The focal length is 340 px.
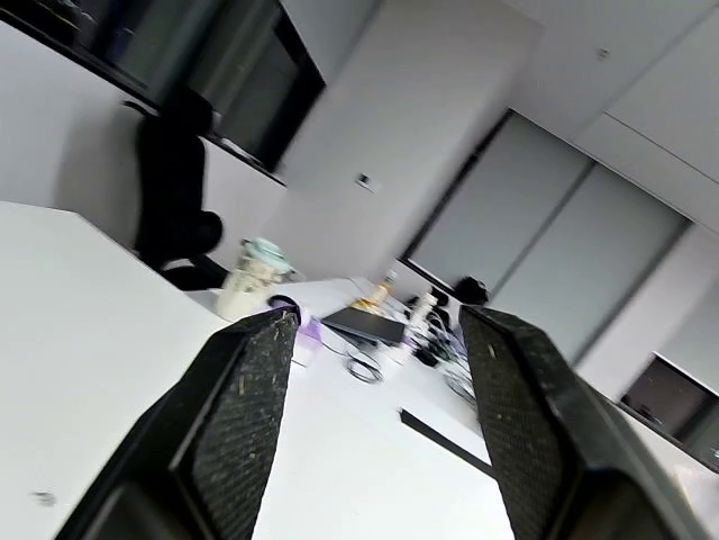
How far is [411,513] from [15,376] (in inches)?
17.96

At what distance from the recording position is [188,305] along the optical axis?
0.577 m

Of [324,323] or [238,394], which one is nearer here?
[238,394]

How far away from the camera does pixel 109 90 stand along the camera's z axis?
3.628 ft

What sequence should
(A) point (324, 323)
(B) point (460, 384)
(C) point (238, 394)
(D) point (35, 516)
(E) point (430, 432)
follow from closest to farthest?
(C) point (238, 394) → (D) point (35, 516) → (E) point (430, 432) → (A) point (324, 323) → (B) point (460, 384)

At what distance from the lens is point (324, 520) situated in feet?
1.183

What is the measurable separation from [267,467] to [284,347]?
29mm

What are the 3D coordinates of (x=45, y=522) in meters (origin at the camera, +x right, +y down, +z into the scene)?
(-0.217, 0.152, 0.220)

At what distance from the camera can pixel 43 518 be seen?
8.71 inches

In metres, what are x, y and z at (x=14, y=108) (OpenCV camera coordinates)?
(-0.976, -0.501, 0.907)

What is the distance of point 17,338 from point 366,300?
3.333 feet

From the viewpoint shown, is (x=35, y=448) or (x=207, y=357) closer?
(x=207, y=357)

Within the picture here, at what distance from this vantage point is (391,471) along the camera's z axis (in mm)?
512

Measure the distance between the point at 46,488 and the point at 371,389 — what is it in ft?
1.794

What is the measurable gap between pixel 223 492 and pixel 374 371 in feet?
2.607

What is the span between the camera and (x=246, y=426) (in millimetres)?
68

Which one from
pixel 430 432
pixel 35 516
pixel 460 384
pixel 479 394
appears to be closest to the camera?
pixel 479 394

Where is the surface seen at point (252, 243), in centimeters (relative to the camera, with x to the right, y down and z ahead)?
(-21.5, -8.8, 61.1)

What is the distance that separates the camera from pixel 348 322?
989 mm

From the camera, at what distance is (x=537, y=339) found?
7.0cm

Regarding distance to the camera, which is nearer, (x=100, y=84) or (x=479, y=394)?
(x=479, y=394)

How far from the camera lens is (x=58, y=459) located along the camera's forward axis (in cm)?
26.0

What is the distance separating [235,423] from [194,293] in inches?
25.28
